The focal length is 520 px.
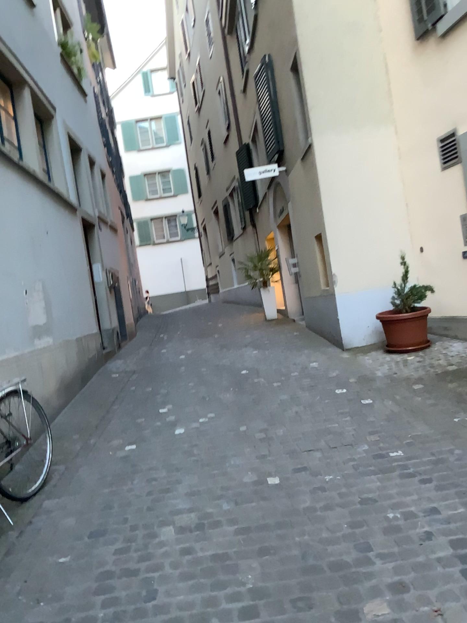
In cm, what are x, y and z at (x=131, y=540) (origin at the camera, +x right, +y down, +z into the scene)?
(-51, 119, 262)

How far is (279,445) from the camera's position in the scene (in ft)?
12.0

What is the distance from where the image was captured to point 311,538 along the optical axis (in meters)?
2.42

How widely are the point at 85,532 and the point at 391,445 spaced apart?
76.3 inches

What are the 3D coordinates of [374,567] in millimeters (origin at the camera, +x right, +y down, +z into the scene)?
(588, 1084, 2139)

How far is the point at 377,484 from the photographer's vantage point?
9.37 feet

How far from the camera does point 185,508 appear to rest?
288 cm

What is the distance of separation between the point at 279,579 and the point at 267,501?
0.69 metres

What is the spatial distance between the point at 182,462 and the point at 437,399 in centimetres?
207

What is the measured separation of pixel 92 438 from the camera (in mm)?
4418

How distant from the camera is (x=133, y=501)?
3.06 m

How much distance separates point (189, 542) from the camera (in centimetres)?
252

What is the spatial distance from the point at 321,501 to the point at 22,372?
2.89 meters

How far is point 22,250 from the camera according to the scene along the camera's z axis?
4586 mm

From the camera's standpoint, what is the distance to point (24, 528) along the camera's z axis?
291cm

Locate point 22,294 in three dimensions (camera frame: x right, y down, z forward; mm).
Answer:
(-1831, -89, 4500)
